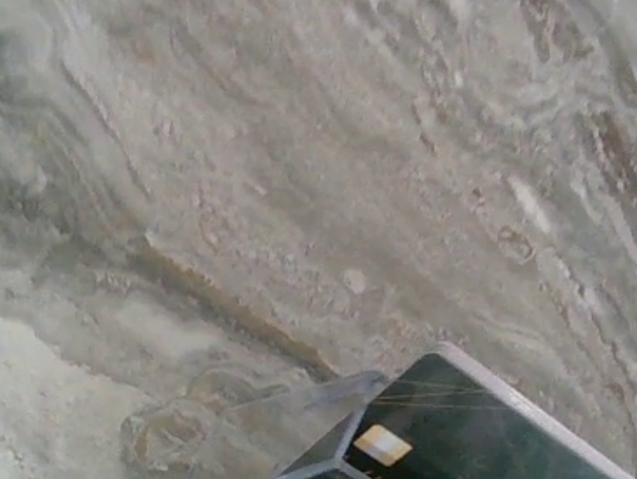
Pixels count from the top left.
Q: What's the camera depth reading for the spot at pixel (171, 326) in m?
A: 0.236
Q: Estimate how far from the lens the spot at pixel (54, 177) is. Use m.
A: 0.232
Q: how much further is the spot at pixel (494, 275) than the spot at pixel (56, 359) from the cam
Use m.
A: 0.101
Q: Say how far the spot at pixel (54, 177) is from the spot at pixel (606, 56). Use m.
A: 0.327
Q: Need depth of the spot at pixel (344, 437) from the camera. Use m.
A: 0.147
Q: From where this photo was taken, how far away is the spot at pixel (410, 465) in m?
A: 0.159
